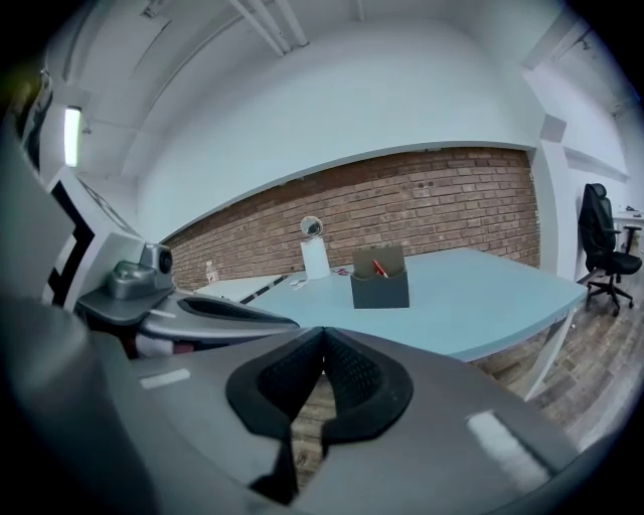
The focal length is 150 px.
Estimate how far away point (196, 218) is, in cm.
119.9
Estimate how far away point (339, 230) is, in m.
0.986
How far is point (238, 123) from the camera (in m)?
0.901
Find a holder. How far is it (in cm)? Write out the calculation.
Location: (380, 286)
Endpoints: (350, 280), (406, 276)
Span in pixels = sqrt((406 - 350)^2 + (280 - 276)^2) = 56 px
True span: about 15.2 cm
Depth = focal length * true span / span in pixels = 150 * 15.2 / 56 = 40.7 cm
